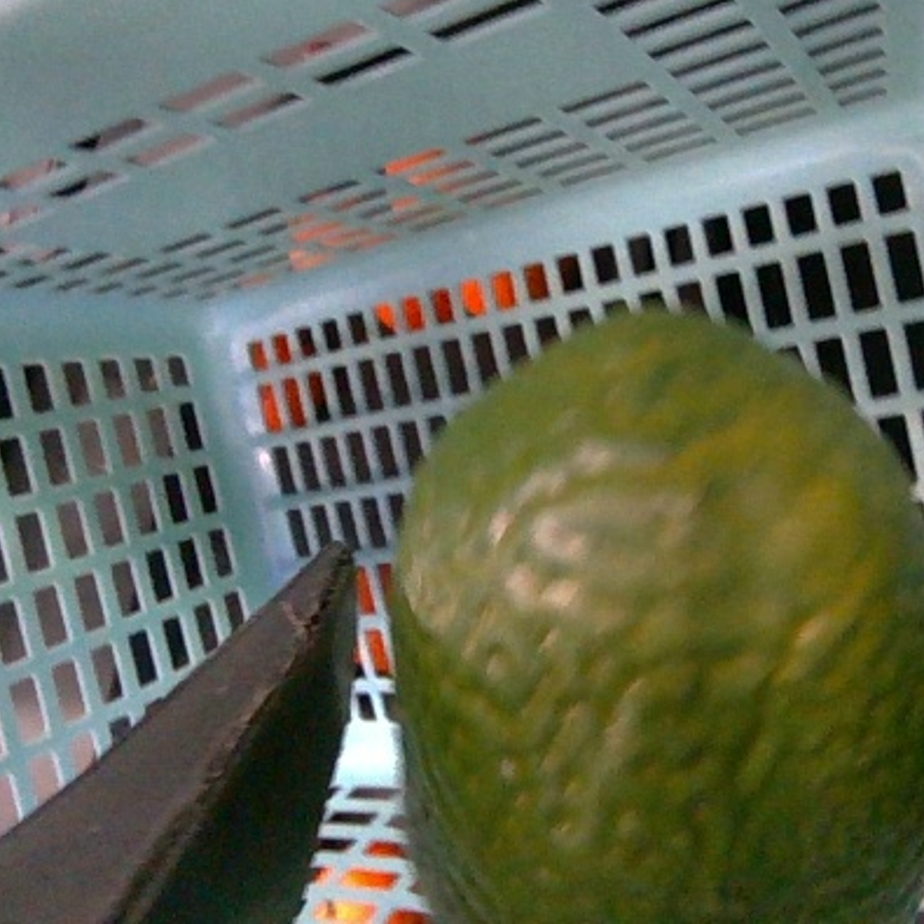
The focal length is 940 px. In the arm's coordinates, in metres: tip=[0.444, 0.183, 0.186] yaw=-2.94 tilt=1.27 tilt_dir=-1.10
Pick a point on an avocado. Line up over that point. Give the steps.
Avocado: pixel (670, 600)
Where the gripper would land: (626, 582)
Offset right in the image ≈ 0.018 m
Offset up in the image ≈ -0.014 m
Image right, in the arm's axes = (cos(yaw), sin(yaw)) = (cos(-2.94), sin(-2.94)) = (-0.980, -0.200)
Image up, in the arm's axes = (-sin(yaw), cos(yaw)) = (0.200, -0.980)
Move = offset right × image right + offset up × image up = 0.018 × (-0.980, -0.200) + (-0.014) × (0.200, -0.980) = (-0.020, 0.010) m
Target = tip + move = (0.444, 0.183) + (-0.020, 0.010) = (0.424, 0.193) m
Distance to move = √((-0.020)² + 0.010²) = 0.022 m
Lined up to begin with (within 0.02 m)? 0.022 ≥ 0.02, so no
